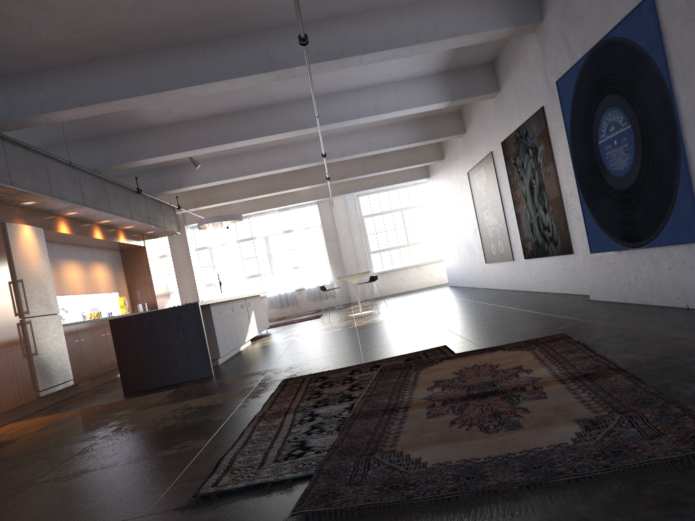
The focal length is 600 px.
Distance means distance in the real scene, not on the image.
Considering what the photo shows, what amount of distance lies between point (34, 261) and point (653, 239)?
7.61 meters

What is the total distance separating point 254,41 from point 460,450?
6004mm

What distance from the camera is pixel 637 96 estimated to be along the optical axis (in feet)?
18.1

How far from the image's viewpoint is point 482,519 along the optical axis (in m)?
1.99

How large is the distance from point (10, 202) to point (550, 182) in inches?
289

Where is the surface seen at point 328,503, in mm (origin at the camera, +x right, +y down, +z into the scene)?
(-171, 889, 2328)

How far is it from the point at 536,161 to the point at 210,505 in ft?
25.2

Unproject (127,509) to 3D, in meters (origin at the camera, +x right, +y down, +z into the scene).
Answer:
(-1.17, 1.12, 2.86)

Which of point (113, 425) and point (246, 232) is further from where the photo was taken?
point (246, 232)

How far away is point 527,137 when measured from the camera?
928 cm

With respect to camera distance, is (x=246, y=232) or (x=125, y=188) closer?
(x=125, y=188)

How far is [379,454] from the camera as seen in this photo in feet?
9.23

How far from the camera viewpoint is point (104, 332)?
10055 mm

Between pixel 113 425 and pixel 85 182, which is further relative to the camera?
pixel 85 182

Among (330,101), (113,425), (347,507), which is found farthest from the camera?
(330,101)

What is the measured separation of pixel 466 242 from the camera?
15296mm

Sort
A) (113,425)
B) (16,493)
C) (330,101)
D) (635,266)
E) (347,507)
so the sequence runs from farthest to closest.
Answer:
1. (330,101)
2. (635,266)
3. (113,425)
4. (16,493)
5. (347,507)

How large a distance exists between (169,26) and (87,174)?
12.5 ft

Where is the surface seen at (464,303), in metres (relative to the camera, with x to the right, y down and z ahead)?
(1.67, 0.55, 10.98)

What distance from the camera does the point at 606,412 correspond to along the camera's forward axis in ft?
9.04

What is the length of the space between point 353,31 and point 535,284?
212 inches

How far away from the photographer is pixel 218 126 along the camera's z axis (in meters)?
9.98

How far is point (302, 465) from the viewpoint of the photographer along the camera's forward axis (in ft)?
9.62
